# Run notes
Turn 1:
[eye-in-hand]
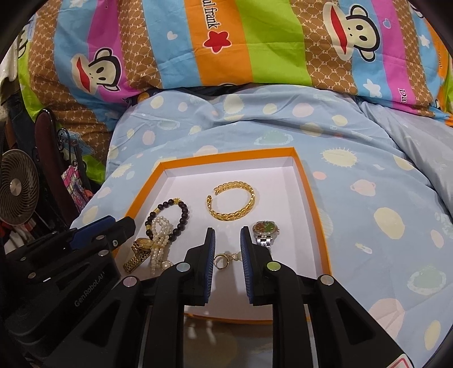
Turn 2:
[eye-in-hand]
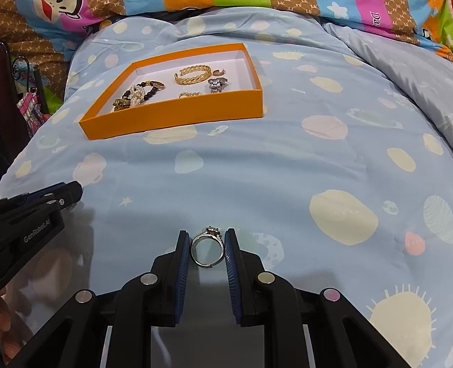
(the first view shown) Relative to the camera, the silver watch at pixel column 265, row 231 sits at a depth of 16 centimeters.
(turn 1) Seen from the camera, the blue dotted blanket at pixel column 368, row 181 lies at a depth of 19 centimeters.
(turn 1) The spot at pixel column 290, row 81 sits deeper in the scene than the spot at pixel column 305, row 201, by 18 centimeters.
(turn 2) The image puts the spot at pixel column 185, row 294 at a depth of 11 centimeters.
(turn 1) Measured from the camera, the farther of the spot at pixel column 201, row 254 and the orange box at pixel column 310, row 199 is the orange box at pixel column 310, row 199.
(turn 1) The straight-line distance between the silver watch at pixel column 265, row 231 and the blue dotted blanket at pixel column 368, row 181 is 17 centimeters.
